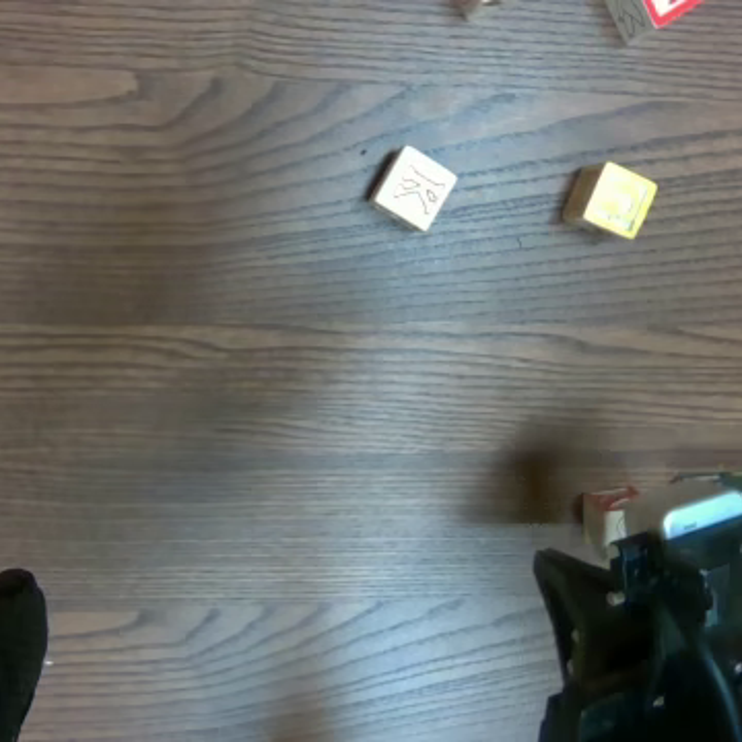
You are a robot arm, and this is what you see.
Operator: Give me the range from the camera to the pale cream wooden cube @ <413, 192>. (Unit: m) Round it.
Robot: Around 0.31 metres.
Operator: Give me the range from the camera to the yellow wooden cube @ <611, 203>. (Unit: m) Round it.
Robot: Around 0.33 metres.
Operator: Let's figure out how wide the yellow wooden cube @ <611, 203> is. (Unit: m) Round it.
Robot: Around 0.04 metres.
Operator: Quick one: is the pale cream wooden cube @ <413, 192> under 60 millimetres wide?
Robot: Yes.
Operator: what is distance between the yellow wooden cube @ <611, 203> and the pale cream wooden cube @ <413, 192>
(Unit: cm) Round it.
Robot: Around 10 centimetres.
